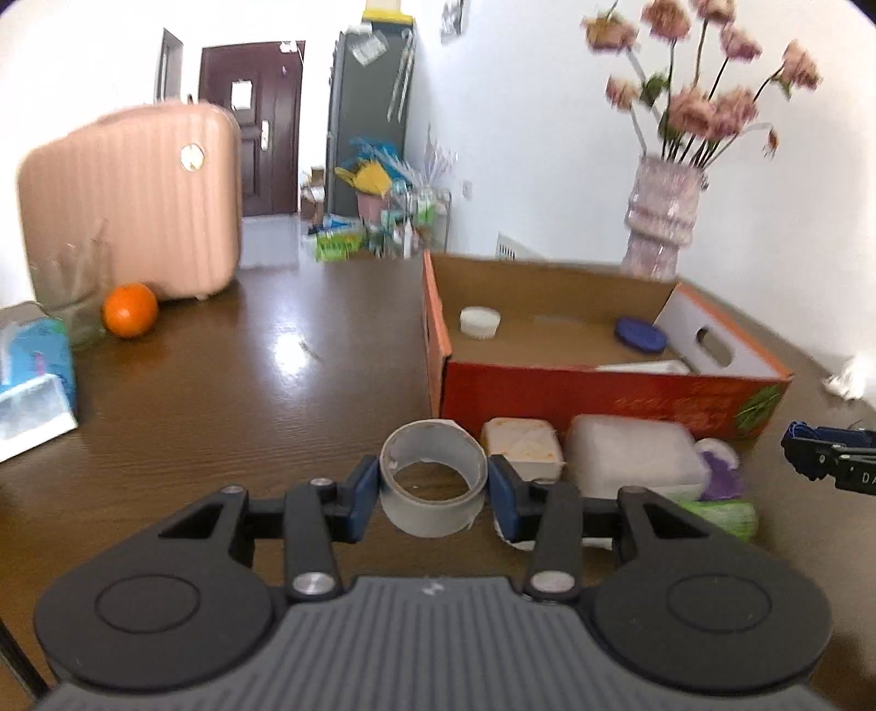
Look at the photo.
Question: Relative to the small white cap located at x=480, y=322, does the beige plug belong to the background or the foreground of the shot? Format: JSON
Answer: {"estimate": "the foreground"}

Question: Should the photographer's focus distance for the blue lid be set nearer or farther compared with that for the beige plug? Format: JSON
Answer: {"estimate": "farther"}

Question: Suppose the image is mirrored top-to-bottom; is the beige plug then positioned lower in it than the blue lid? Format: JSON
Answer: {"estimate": "no"}

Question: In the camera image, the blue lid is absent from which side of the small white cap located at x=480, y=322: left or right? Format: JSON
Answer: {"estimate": "left"}

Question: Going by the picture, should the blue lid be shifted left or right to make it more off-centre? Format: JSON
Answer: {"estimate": "right"}

